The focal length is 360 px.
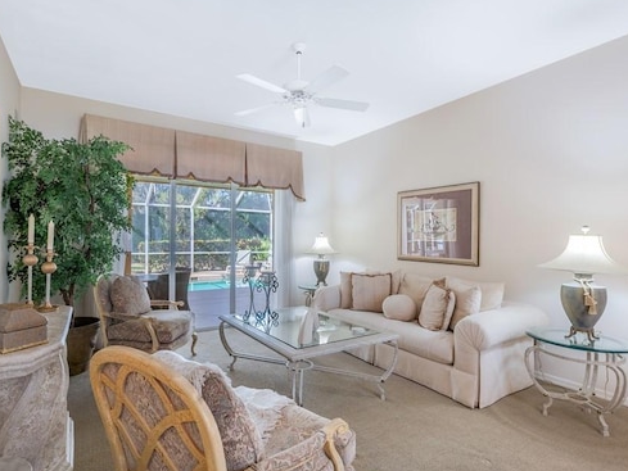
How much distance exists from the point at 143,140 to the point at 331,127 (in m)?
2.44

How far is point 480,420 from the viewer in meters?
2.59

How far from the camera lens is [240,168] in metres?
4.96

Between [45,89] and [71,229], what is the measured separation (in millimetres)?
1804

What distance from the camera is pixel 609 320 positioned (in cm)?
300

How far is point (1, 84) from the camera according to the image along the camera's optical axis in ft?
9.14

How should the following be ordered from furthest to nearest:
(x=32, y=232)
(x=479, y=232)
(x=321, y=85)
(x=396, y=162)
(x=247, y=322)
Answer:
(x=396, y=162) → (x=479, y=232) → (x=247, y=322) → (x=321, y=85) → (x=32, y=232)

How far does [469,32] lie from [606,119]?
1340 millimetres

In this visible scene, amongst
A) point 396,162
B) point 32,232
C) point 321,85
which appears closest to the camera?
point 32,232

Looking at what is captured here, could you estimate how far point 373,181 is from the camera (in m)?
5.22

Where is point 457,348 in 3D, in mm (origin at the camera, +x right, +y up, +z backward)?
(1134, -903, -2901)

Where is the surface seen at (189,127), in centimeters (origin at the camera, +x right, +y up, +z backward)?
(-162, 139, -465)

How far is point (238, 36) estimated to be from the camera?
2803mm

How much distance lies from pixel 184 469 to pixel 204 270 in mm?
4027

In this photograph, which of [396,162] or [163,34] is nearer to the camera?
[163,34]

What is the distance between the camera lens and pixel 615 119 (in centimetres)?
300

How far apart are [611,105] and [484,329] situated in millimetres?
2048

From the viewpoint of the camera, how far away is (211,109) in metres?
4.35

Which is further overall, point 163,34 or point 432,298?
point 432,298

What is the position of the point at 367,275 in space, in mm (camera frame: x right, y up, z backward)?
(616, -470, -4219)

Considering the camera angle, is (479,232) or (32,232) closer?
(32,232)

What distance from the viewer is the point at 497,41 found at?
2.94m

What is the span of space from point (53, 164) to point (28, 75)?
45.1 inches
